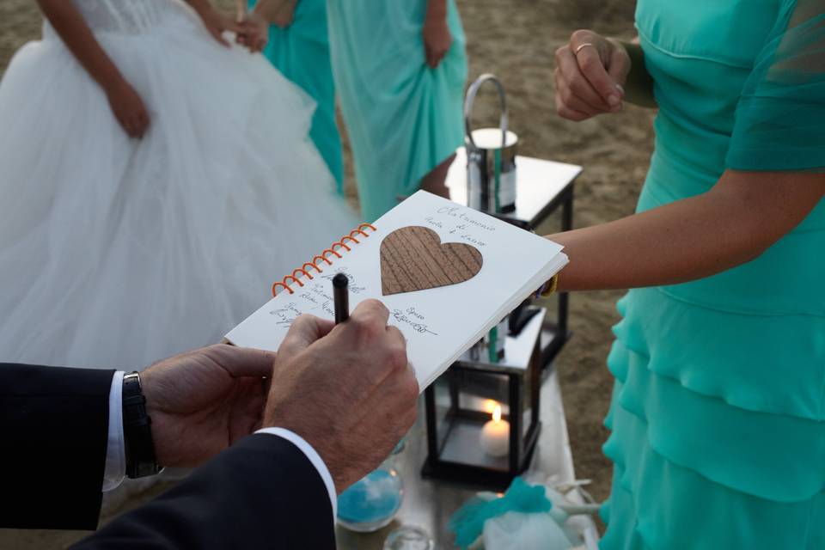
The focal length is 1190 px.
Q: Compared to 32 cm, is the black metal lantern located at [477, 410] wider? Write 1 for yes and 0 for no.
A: 0
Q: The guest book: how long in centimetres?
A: 25.8 cm
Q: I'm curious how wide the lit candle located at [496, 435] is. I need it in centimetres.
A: 3.2 cm
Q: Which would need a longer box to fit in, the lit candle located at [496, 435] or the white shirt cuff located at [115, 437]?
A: the white shirt cuff
